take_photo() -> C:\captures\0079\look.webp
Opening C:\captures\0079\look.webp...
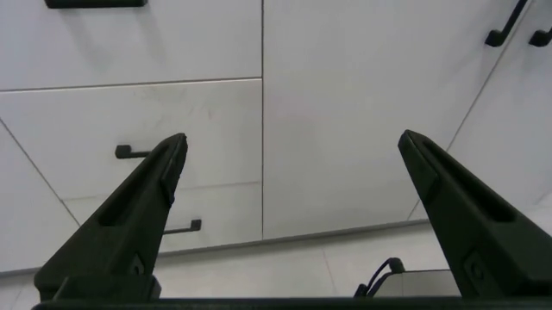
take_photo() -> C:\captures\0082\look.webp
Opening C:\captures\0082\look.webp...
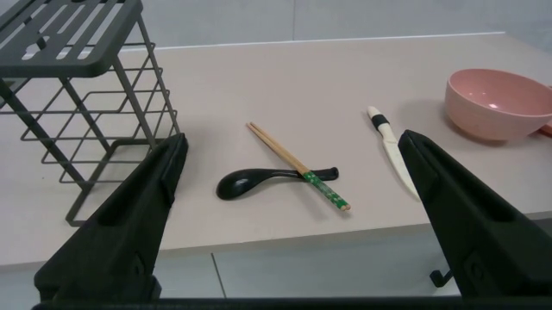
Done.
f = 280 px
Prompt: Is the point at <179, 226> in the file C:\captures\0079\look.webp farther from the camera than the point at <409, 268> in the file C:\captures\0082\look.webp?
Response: Yes.

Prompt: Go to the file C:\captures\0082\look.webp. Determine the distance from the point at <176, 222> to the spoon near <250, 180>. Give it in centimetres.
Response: Approximately 10 centimetres.

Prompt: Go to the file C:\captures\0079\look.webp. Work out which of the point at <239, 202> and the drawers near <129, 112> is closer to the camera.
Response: The drawers near <129, 112>.

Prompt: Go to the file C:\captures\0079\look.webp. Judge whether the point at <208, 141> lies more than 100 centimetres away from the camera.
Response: No.

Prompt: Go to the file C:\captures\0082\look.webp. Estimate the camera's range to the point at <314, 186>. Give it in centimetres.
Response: Approximately 38 centimetres.

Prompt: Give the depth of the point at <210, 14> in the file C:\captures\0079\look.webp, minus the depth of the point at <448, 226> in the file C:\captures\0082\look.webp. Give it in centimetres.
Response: 26 centimetres.

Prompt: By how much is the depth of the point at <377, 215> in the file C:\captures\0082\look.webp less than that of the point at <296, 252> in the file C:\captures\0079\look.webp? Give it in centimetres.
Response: 44 centimetres.

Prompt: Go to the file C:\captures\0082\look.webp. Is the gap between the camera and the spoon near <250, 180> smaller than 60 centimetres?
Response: Yes.

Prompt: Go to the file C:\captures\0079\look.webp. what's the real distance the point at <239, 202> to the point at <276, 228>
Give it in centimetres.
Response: Approximately 14 centimetres.

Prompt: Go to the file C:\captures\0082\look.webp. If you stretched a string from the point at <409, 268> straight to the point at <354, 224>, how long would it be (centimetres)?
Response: Approximately 19 centimetres.

